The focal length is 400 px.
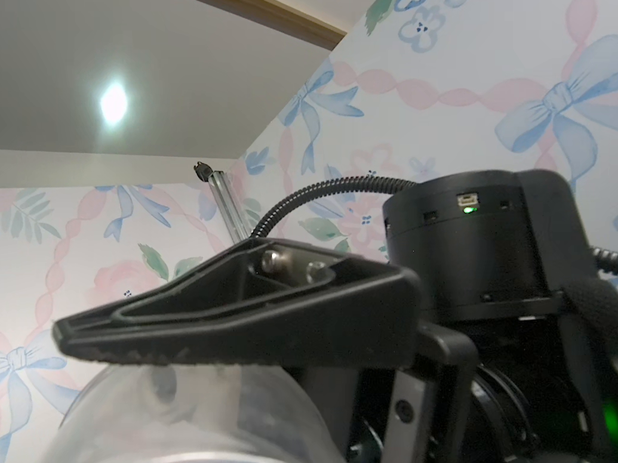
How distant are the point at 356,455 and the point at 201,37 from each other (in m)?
2.160

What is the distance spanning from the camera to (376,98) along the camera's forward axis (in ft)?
2.438

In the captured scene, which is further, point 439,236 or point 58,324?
point 439,236

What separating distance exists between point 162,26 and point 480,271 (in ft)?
6.538

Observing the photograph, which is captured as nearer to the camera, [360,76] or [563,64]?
[563,64]

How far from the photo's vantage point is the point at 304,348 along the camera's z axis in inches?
3.40

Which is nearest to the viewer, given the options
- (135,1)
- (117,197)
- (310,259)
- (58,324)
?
(58,324)

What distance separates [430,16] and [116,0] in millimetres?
1427

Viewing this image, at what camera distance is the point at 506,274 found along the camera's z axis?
17.6 cm

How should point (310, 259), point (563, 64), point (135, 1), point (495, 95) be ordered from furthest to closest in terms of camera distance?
point (135, 1)
point (495, 95)
point (563, 64)
point (310, 259)

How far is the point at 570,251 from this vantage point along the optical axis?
188mm

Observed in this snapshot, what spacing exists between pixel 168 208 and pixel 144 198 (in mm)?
56

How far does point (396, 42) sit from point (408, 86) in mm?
69

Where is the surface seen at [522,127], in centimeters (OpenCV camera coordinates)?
(26.7, -12.6, 64.0)

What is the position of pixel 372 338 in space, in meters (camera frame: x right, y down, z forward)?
(0.013, 0.022, 0.093)

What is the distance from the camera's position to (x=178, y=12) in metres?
1.785

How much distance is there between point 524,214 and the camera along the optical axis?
0.604 ft

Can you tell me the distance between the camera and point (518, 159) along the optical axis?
25.36 inches

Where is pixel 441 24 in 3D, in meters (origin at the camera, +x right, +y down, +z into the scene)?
(0.178, -0.280, 0.681)

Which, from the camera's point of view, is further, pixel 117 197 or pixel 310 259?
pixel 117 197

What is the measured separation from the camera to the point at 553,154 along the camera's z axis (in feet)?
2.046

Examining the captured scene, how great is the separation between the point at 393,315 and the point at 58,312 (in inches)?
24.63

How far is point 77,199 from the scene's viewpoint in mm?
675
